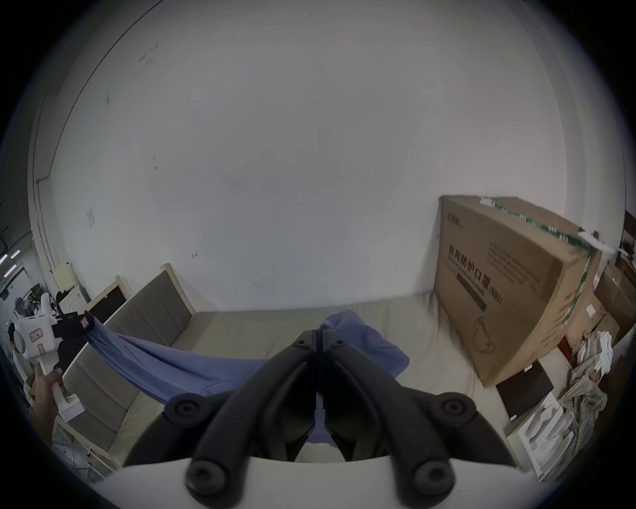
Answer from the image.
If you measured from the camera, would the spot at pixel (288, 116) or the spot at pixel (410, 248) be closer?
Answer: The spot at pixel (288, 116).
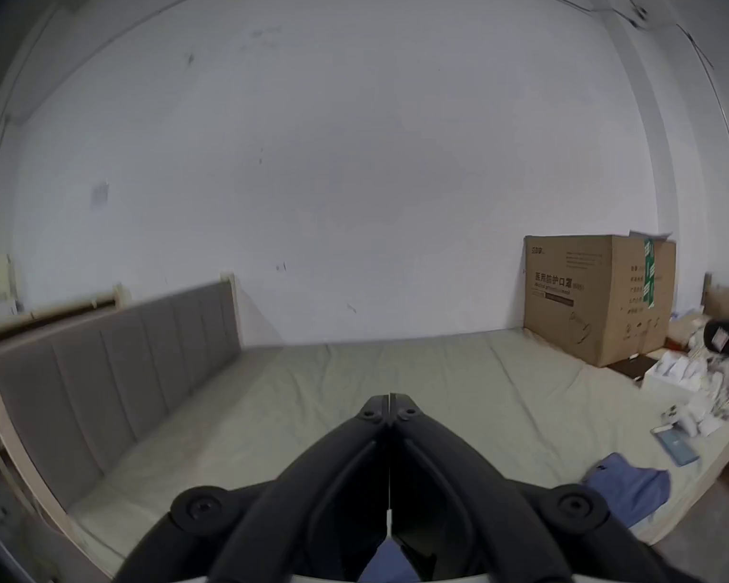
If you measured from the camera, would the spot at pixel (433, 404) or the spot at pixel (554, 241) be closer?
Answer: The spot at pixel (433, 404).
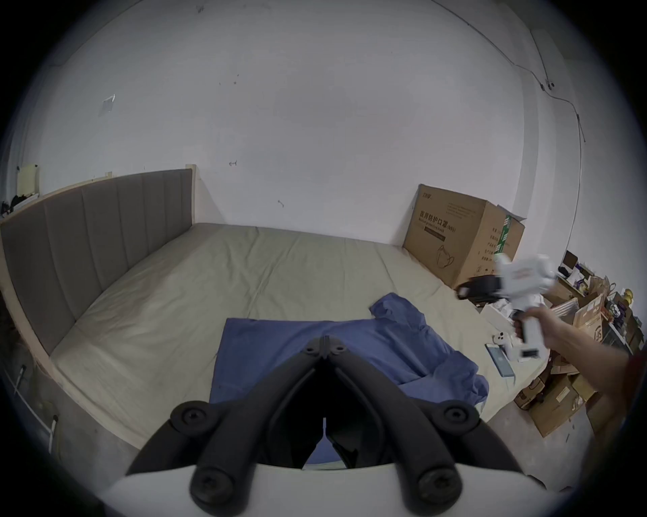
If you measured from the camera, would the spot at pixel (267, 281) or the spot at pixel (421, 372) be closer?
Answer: The spot at pixel (421, 372).
